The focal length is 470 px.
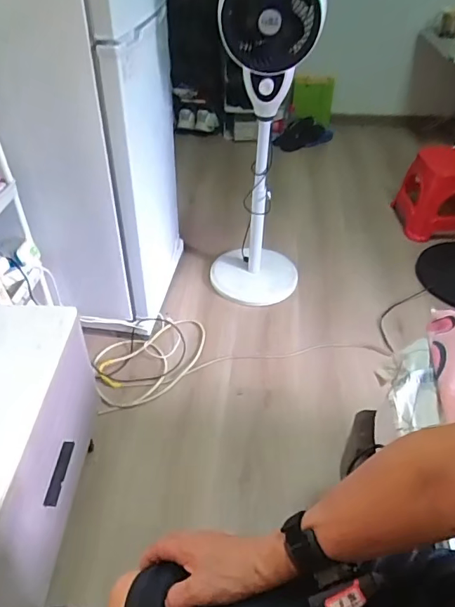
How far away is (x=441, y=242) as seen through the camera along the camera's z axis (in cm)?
181.3

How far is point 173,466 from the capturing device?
3.769ft

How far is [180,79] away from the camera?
2.55 m

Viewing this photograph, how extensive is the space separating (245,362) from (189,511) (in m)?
0.44

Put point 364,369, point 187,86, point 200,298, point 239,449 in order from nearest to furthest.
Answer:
point 239,449 < point 364,369 < point 200,298 < point 187,86

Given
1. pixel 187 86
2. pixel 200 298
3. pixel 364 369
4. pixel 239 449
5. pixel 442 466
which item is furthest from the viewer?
pixel 187 86

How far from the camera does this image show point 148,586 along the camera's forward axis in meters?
0.52

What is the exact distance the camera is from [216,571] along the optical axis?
0.48 meters

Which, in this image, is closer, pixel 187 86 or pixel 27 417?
pixel 27 417

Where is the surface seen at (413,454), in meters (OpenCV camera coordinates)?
(0.150, 0.121, 0.386)

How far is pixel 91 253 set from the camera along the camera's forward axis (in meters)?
1.44

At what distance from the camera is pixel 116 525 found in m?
1.05

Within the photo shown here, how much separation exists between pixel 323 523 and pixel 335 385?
93.3 cm

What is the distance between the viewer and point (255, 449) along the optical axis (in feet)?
3.91

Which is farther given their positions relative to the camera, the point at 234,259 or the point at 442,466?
the point at 234,259

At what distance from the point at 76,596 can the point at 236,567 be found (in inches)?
27.39

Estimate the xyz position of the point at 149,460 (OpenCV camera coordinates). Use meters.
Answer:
(-0.191, 0.384, 1.152)

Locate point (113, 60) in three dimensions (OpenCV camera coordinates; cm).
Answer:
(-23.0, -48.9, 91.7)

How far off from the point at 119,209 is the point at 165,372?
0.51m

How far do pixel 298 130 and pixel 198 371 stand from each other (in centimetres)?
182.8

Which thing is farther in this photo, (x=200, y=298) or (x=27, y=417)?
(x=200, y=298)

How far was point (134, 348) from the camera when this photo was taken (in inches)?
56.73

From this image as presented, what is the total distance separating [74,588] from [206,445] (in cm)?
41.5
